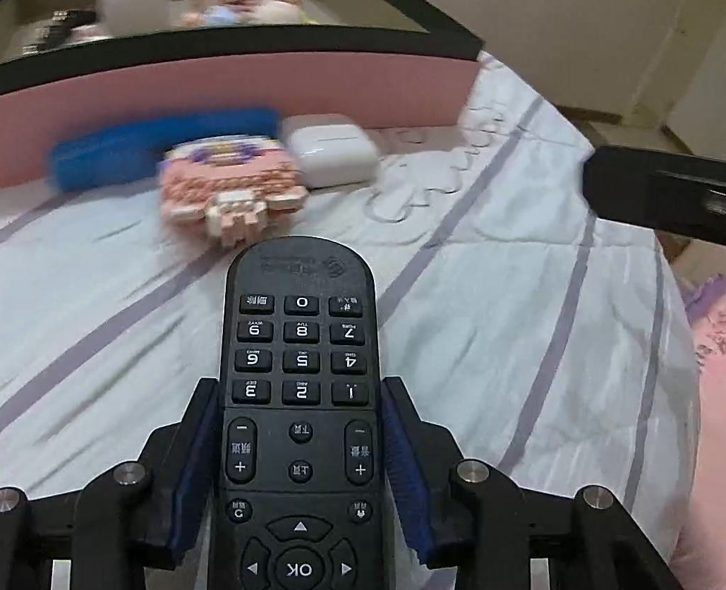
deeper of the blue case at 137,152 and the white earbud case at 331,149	the white earbud case
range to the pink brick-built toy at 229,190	14 cm
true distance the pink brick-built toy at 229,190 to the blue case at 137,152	5 cm
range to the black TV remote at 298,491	10 cm
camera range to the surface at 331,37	17 cm
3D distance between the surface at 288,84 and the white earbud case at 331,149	4 cm
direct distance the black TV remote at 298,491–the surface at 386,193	14 cm
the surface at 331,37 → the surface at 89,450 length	19 cm
